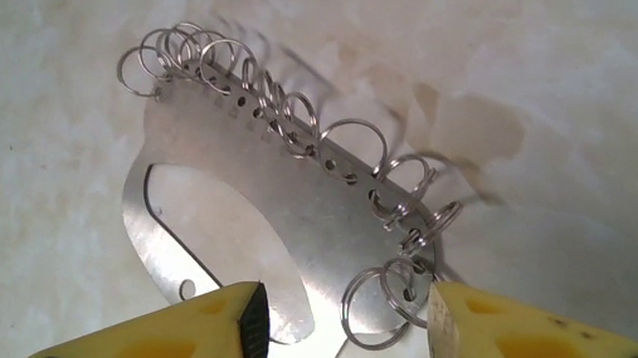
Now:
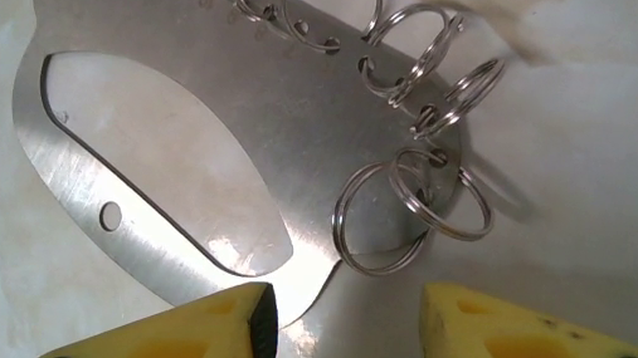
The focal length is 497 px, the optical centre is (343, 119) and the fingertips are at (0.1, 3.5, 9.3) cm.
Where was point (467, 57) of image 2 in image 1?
[445, 193]
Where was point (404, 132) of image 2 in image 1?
[397, 246]
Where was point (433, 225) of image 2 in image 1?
[410, 320]
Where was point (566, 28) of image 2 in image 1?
[512, 179]
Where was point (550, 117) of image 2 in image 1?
[498, 243]
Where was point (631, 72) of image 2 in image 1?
[554, 215]
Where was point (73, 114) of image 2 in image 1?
[165, 210]
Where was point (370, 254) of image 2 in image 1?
[369, 334]
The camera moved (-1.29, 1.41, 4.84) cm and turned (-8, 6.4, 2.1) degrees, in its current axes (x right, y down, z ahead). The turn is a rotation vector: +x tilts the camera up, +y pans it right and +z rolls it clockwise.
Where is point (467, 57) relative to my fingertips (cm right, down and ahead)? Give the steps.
Same point in image 1: (445, 193)
Lens distortion: small
Corrected for the turn = (445, 193) rotated by (8, -6.4, -2.1) degrees = (389, 120)
Shift in x = 389 - 467 = -78 px
Pixels from centre = 389 - 343 = 46 px
Depth = (focal length * move right - pixels from centre * move ahead) / shift = (497 * (-1.29) - 46 * 4.84) / (-78) = (-641.13 - 222.64) / (-78) = -863.77 / (-78) = 11.1 cm
Right of the camera = (x - centre x) * depth / focal length = (467 - 343) * 11.1 / 497 = 2.8 cm
Down from the camera = (y - centre y) * depth / focal length = (57 - 119) * 11.1 / 497 = -1.4 cm
Offset = (right, down, depth) - fingertips = (2.8, -1.4, 11.1) - (0.1, 3.5, 9.3) = (2.7, -4.9, 1.8) cm
If I closed now, would that point be between the fingertips? no
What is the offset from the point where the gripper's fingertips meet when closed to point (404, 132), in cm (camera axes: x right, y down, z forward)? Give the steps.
Same point in image 1: (397, 246)
Lens distortion: small
Corrected for the turn = (397, 246) rotated by (8, -6.4, -2.1) degrees = (344, 173)
Shift in x = 344 - 404 = -60 px
Pixels from centre = 344 - 343 = 1 px
Depth = (focal length * move right - pixels from centre * move ahead) / shift = (497 * (-1.29) - 1 * 4.84) / (-60) = (-641.13 - 4.84) / (-60) = -645.97 / (-60) = 10.8 cm
Right of the camera = (x - centre x) * depth / focal length = (404 - 343) * 10.8 / 497 = 1.3 cm
Down from the camera = (y - centre y) * depth / focal length = (132 - 119) * 10.8 / 497 = 0.3 cm
Offset = (right, down, depth) - fingertips = (1.3, 0.3, 10.8) - (0.1, 3.5, 9.3) = (1.2, -3.2, 1.5) cm
If I closed now, would that point be between the fingertips? no
